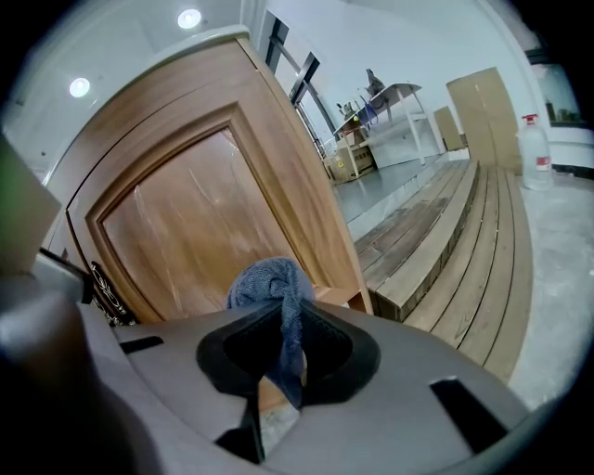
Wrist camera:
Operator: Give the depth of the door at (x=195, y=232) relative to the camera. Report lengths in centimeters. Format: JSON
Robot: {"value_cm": 10.8}
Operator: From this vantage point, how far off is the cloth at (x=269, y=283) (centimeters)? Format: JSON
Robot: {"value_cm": 10.7}
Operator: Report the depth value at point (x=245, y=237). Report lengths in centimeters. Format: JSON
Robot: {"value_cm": 12.3}
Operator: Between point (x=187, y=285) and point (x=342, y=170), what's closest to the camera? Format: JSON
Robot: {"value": "point (x=187, y=285)"}
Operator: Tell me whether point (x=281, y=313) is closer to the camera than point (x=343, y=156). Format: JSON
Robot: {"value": true}
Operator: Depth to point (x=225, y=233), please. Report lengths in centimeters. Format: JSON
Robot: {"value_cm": 11.7}
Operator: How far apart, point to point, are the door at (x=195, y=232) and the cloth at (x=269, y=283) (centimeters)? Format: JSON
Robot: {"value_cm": 7.9}
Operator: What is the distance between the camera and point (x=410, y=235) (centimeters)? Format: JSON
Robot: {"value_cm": 46.1}
